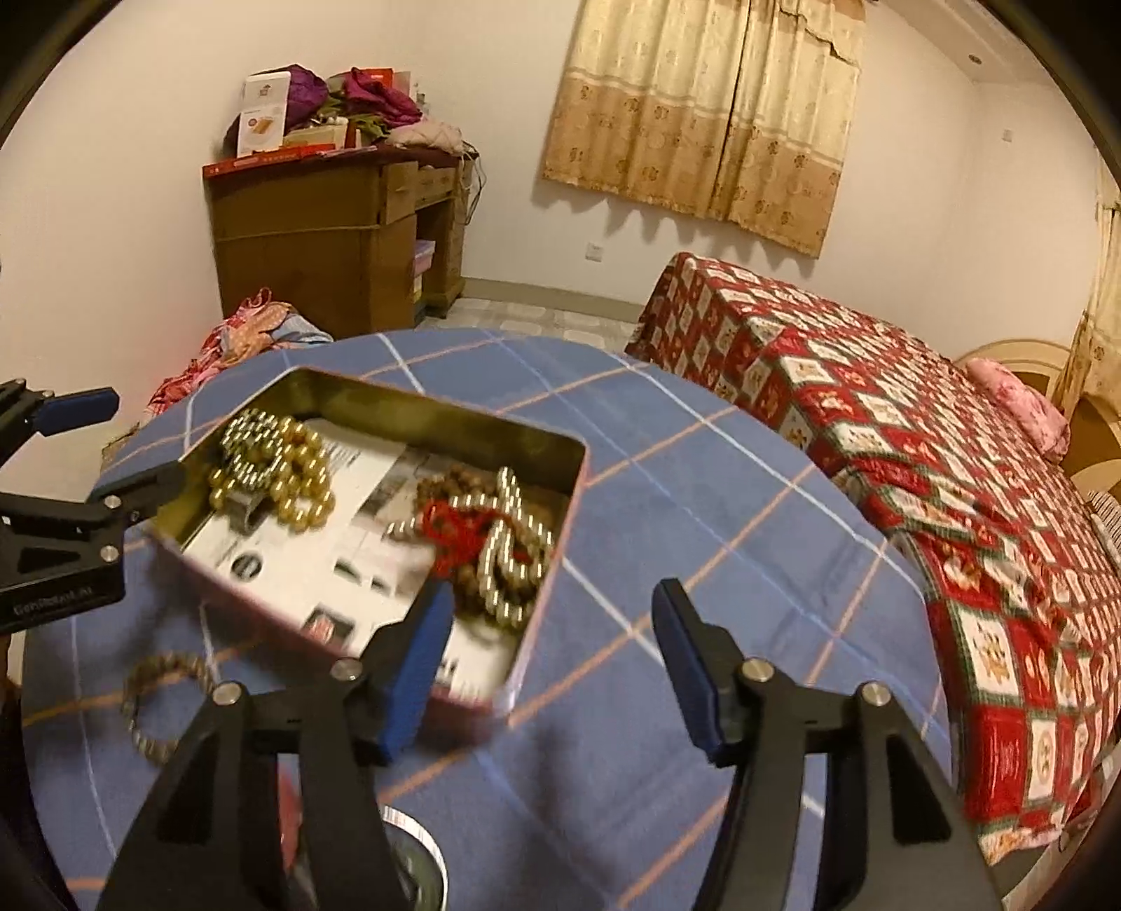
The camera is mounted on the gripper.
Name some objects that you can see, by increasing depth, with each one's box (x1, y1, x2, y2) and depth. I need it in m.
- red string bracelet: [418, 500, 528, 578]; 0.185 m
- brown wooden desk: [206, 150, 472, 338]; 0.909 m

